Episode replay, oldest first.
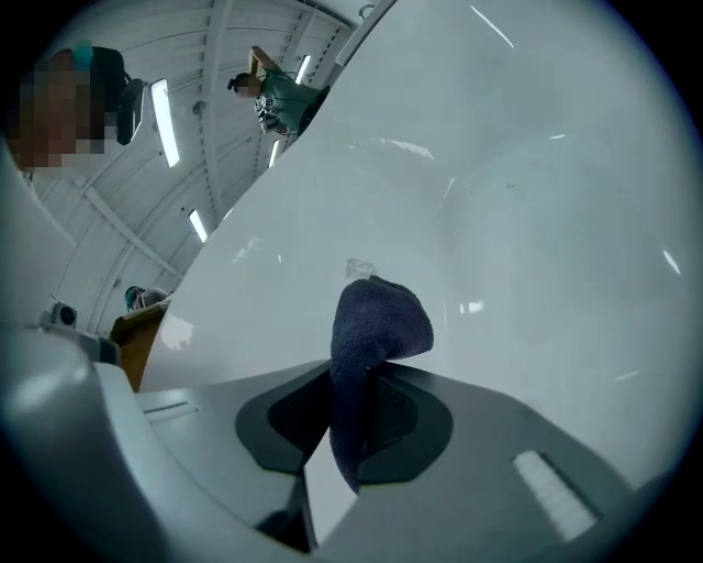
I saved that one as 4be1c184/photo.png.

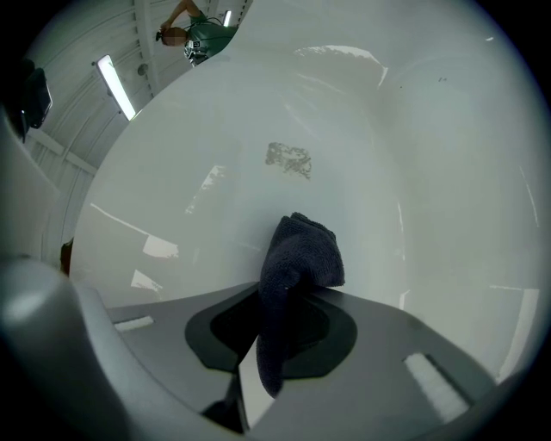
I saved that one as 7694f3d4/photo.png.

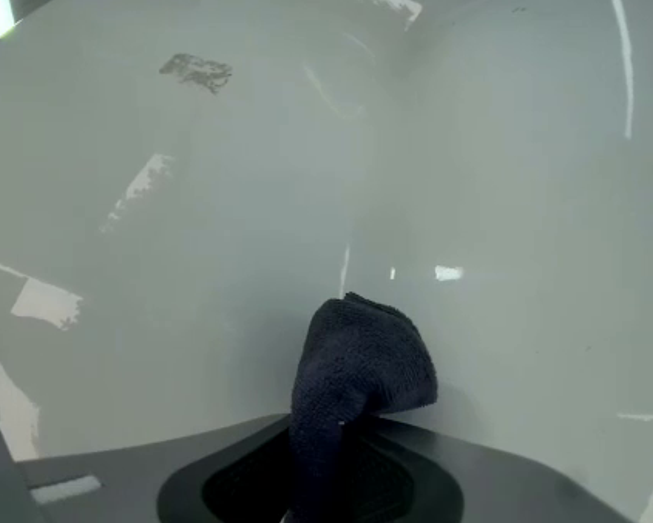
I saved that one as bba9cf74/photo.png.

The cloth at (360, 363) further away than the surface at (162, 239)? no
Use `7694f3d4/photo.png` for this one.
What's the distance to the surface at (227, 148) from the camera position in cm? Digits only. 14.0
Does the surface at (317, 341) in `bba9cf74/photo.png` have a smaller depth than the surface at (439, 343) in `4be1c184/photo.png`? yes
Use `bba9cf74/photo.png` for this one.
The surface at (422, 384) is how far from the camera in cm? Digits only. 8.4
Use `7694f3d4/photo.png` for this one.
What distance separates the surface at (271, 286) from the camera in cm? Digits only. 8.5
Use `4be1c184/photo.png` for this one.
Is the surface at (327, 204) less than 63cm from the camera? yes
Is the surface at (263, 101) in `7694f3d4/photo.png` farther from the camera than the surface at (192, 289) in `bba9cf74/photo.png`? yes
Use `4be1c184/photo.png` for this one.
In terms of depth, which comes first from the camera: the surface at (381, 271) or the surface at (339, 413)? surface at (339, 413)
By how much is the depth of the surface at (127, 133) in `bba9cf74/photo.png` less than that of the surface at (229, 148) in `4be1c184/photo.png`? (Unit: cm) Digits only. 232.9
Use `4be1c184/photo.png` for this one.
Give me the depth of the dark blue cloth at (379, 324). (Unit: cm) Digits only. 8.8
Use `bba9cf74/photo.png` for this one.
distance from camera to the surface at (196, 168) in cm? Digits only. 15.1
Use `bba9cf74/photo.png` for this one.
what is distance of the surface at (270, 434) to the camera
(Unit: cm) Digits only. 6.9
